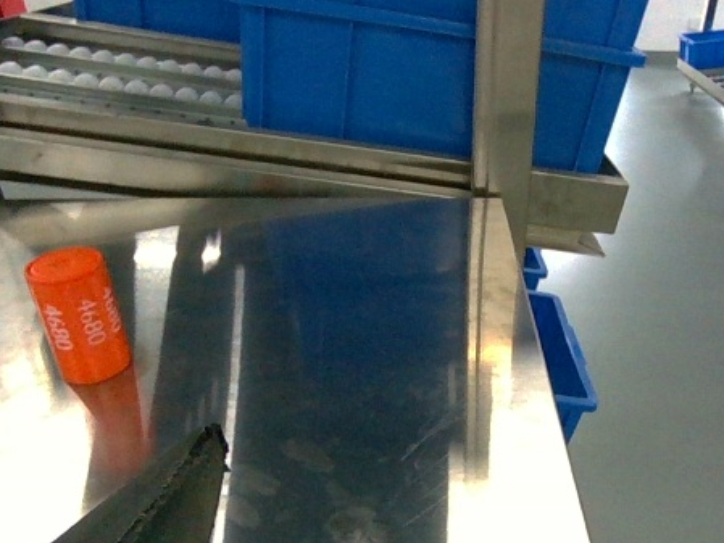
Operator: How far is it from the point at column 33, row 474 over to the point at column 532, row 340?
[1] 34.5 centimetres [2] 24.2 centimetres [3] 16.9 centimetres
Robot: 1
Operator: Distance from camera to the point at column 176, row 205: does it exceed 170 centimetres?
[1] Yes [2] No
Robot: 2
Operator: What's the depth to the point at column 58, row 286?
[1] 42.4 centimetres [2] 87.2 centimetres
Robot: 1
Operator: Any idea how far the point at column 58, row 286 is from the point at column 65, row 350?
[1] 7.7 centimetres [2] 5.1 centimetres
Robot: 2
